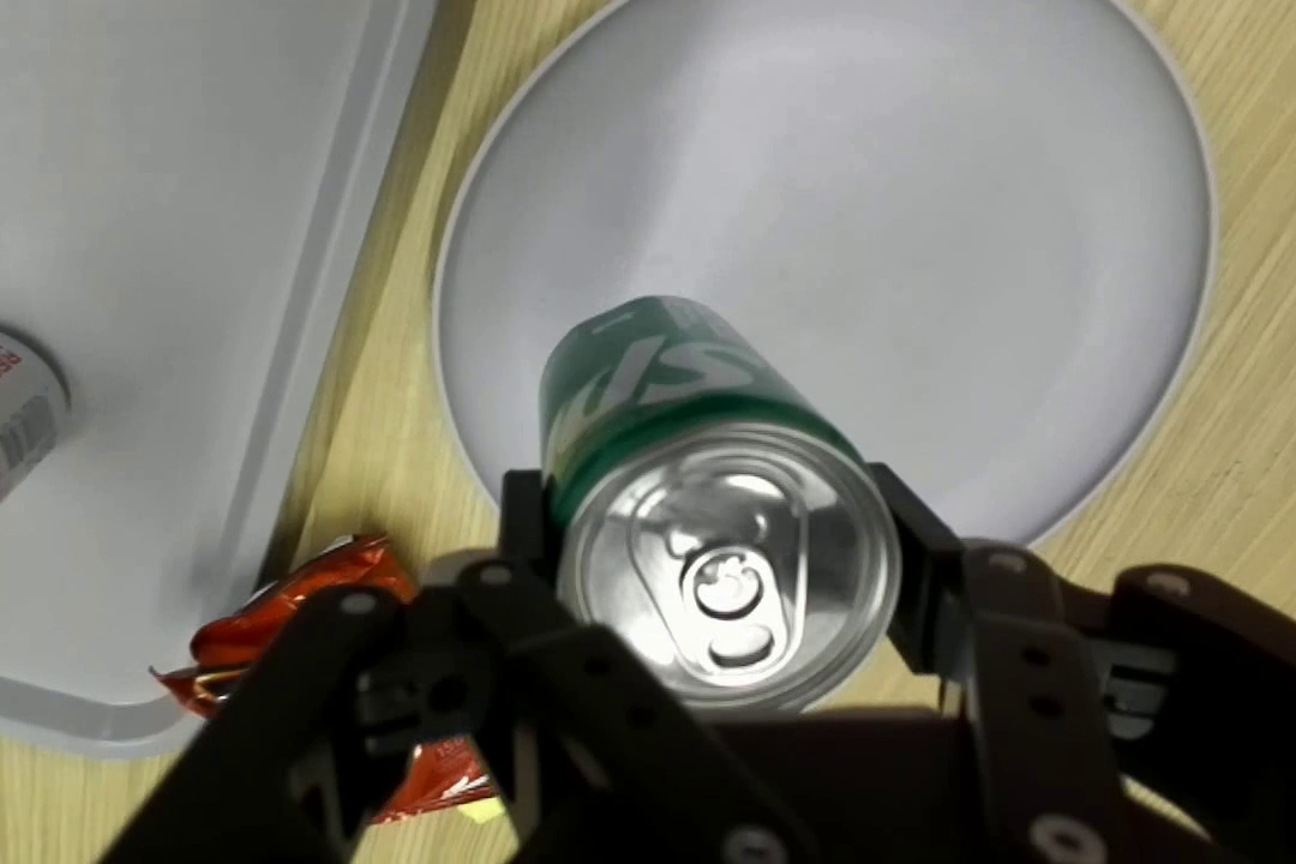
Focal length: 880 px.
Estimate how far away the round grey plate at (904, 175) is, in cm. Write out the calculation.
Real size ~ 26.1 cm
Edges: (438, 270), (1211, 270)
Apparent size = 1211 - 438 = 773 px
Distance = focal length * real size / apparent size = 880 * 26.1 / 773 = 29.7 cm
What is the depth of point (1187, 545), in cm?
36.8
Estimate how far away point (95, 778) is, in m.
0.446
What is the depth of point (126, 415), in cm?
33.7
